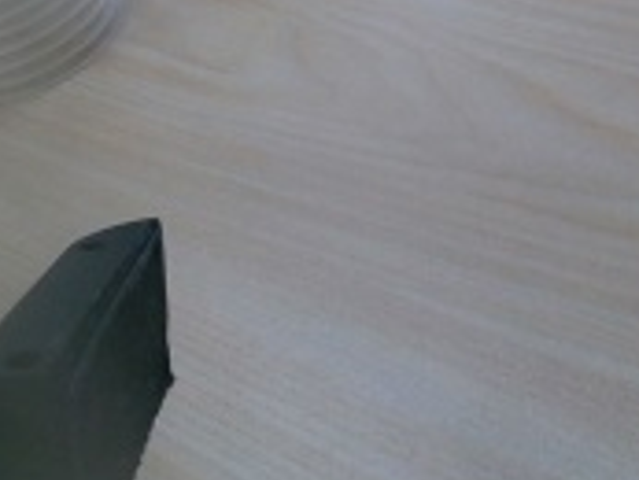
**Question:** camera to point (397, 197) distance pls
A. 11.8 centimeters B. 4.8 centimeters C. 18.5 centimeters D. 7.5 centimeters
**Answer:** C

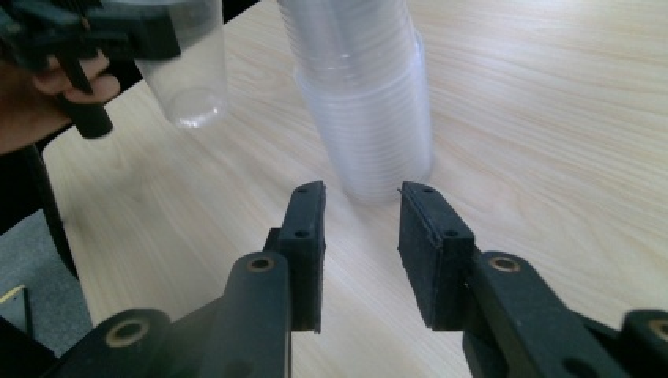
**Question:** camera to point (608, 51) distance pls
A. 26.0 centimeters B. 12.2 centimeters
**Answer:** A

